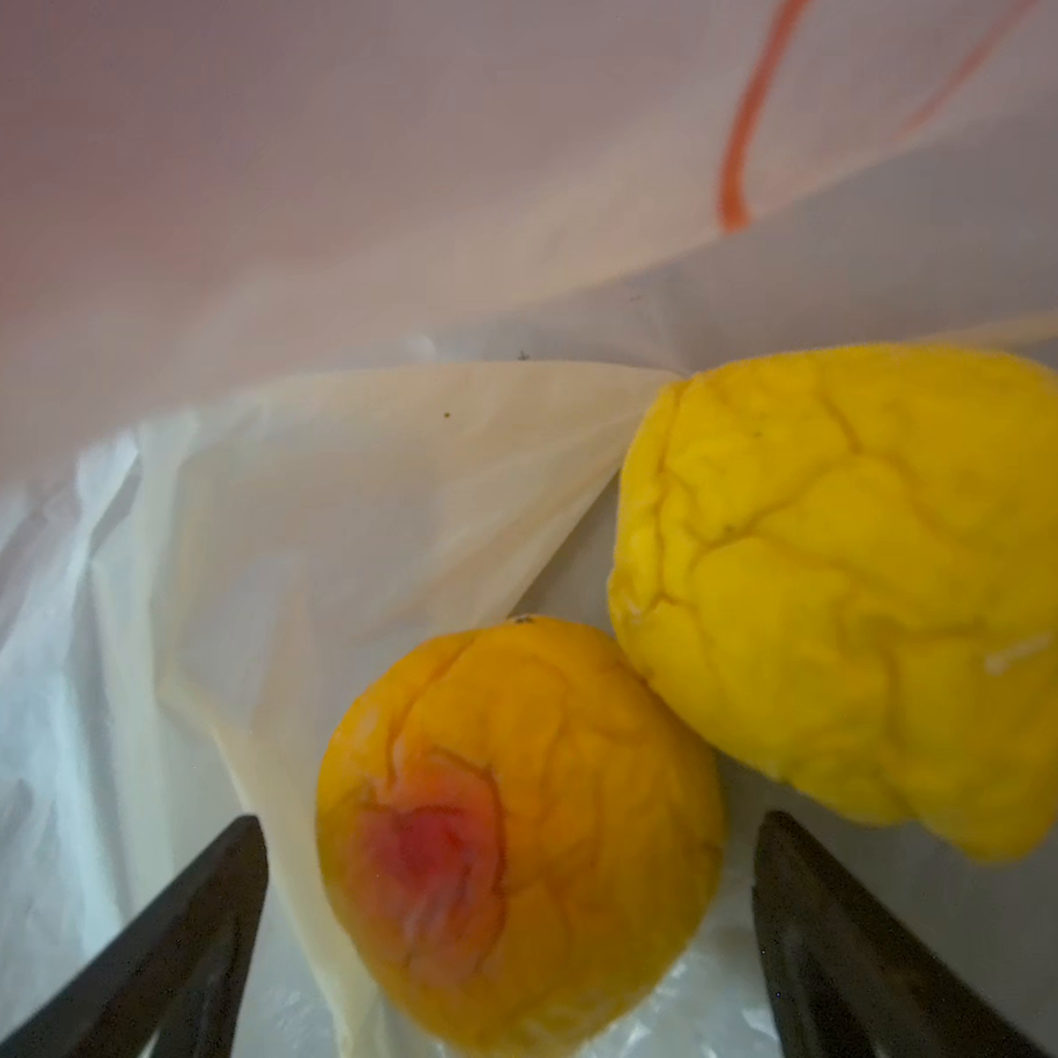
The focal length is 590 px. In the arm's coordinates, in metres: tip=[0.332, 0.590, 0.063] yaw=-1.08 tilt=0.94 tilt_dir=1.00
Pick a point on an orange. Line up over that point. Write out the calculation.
Orange: at (545, 733)
Where the gripper would land: (504, 857)
Offset right in the picture ≈ 0.016 m
Offset up in the picture ≈ 0.017 m
Picture right, in the arm's axes = (cos(yaw), sin(yaw)) = (cos(-1.08), sin(-1.08)) = (0.471, -0.882)
Picture up, in the arm's axes = (-sin(yaw), cos(yaw)) = (0.882, 0.471)
Move = offset right × picture right + offset up × picture up = 0.016 × (0.471, -0.882) + 0.017 × (0.882, 0.471) = (0.023, -0.006) m
New position = tip + move = (0.332, 0.590) + (0.023, -0.006) = (0.355, 0.584) m
Distance to move = √(0.023² + (-0.006)²) = 0.024 m
Lined up to begin with (within 0.02 m)? 0.024 ≥ 0.02, so no
